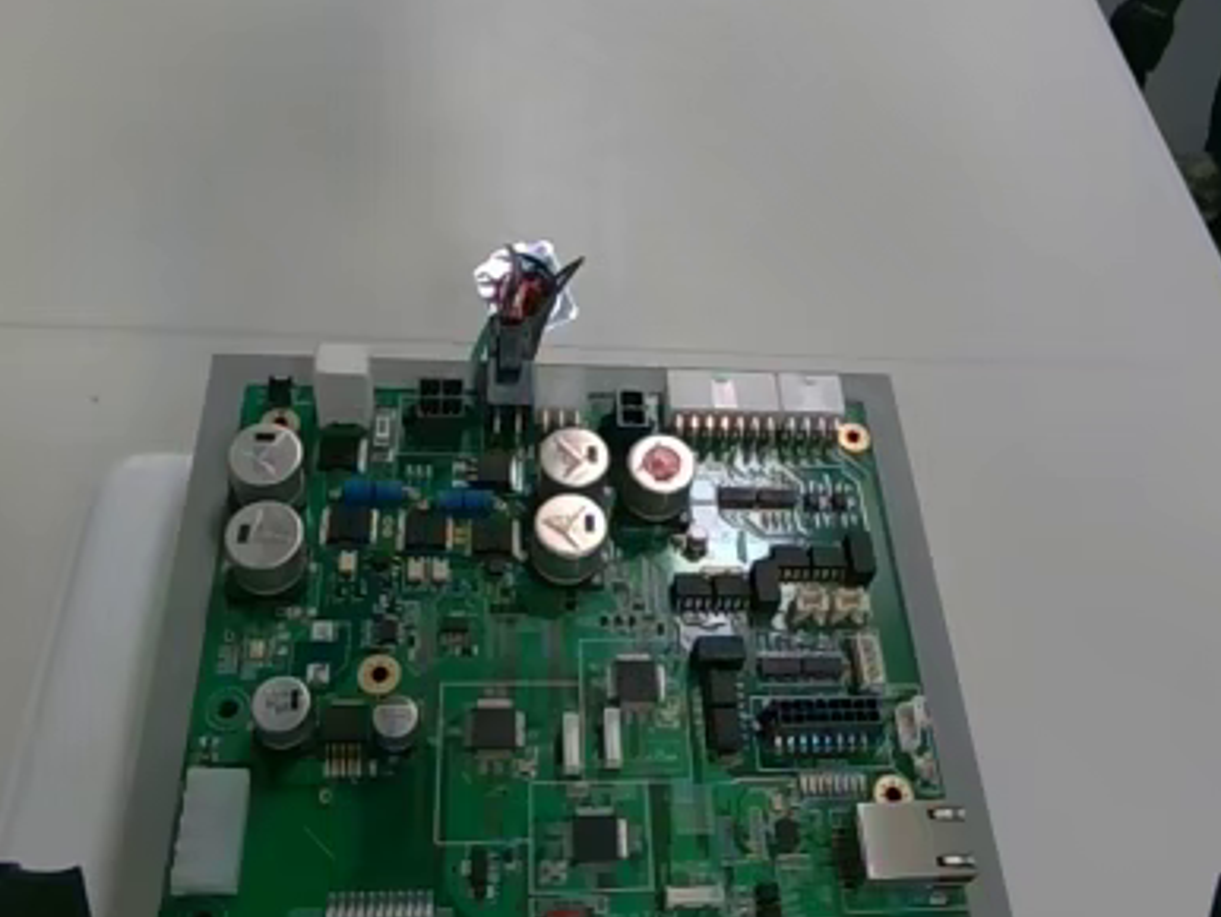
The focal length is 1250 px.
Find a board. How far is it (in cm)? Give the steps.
Pixel: (751, 700)
Endpoints: (200, 668), (915, 659)
Size in the image = √((915 − 200)² + (668 − 659)²) = 715 px
Real size ≈ 17.1 cm
Distance from the camera = focal length × real size ÷ size in the image = 1250 × 17.1 ÷ 715 = 29.9 cm
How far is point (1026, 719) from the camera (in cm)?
45.6
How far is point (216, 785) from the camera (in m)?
0.263
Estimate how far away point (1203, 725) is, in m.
0.468
